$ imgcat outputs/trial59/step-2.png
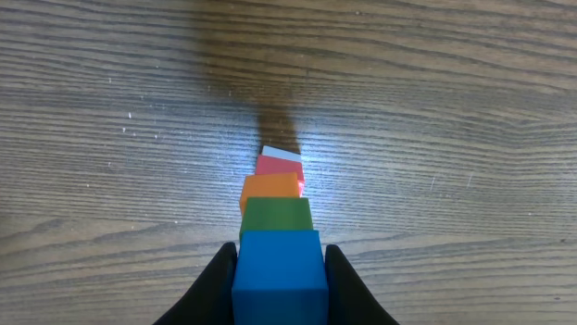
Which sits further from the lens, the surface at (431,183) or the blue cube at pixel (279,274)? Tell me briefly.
the surface at (431,183)

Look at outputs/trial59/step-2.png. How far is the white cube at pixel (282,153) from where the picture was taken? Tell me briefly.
Maybe 20.0 cm.

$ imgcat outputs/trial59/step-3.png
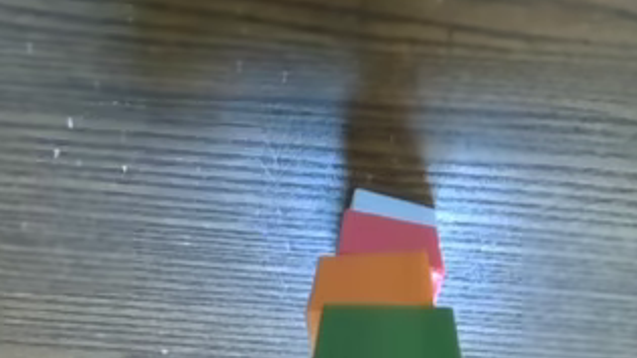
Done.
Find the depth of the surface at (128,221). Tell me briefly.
21.6 cm.

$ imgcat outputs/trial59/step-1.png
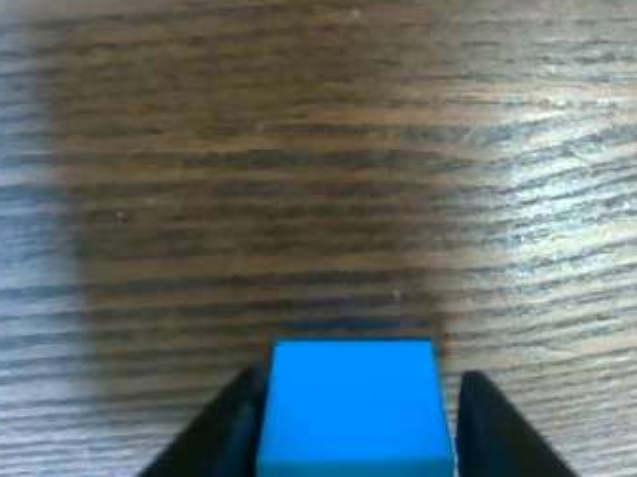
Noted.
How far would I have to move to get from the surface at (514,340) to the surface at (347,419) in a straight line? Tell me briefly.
About 3.6 cm apart.

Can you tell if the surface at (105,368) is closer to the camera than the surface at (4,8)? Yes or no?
No.

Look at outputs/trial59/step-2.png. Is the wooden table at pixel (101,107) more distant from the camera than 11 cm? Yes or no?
Yes.

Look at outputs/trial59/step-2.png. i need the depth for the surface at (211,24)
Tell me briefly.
Close to 17.5 cm.

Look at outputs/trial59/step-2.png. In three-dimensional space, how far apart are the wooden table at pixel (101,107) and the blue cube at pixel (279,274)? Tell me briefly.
~17.2 cm

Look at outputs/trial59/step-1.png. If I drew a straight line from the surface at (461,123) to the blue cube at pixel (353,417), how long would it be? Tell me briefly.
Close to 4.4 cm.

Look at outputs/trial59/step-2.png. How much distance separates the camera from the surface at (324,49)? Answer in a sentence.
It's 18.1 cm away.

